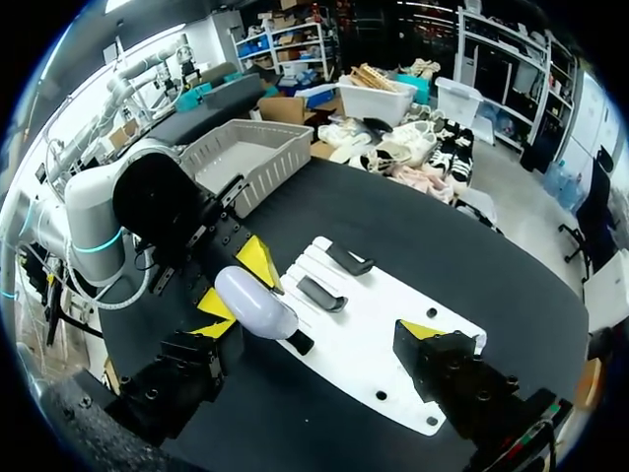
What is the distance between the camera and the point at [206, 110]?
approximately 1096 millimetres
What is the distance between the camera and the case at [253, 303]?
approximately 98 millimetres
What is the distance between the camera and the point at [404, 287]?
approximately 254 millimetres
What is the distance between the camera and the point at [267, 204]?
approximately 399 millimetres
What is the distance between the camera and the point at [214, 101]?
approximately 969 millimetres
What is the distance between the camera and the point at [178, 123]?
approximately 1146 millimetres
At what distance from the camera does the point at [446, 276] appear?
approximately 258 millimetres
